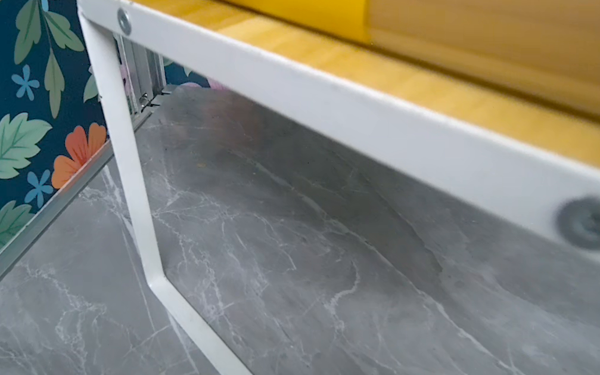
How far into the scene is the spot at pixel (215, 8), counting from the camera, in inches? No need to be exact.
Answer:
5 inches
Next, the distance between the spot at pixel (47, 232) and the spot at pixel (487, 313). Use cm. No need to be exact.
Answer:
29 centimeters
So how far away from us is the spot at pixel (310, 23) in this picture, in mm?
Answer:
99 millimeters
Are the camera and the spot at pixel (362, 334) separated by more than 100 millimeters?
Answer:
yes
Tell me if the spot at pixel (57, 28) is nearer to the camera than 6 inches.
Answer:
no
